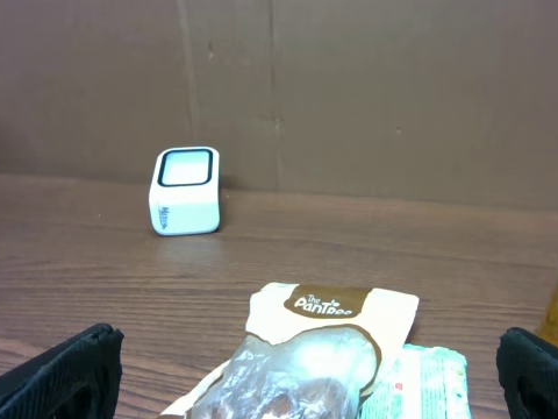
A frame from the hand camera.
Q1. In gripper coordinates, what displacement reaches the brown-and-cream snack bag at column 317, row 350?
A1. Left: 0.1 cm, down: 13.8 cm, forward: 13.5 cm.

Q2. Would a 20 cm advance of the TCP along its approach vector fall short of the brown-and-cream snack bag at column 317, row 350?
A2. No.

